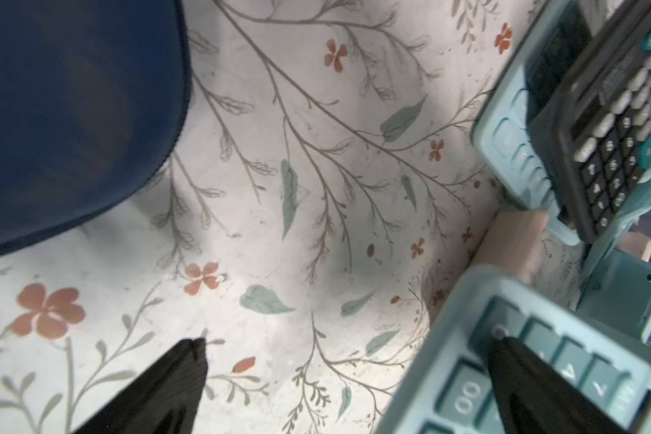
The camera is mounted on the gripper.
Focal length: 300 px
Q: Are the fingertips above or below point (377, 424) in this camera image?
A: Above
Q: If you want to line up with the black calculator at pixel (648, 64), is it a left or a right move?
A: Right
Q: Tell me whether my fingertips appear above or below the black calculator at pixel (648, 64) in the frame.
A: Below
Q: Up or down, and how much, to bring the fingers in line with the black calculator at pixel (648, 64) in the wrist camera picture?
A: 6.2 centimeters up
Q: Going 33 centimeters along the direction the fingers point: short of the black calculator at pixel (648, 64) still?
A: No
